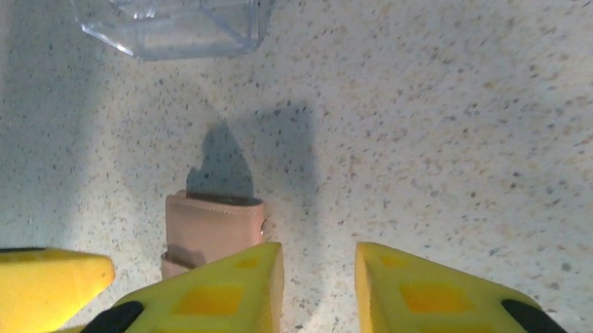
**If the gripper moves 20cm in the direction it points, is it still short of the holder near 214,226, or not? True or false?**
False.

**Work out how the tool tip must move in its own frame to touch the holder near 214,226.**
6.0cm to the left, then 8.3cm down, then 10.5cm forward.

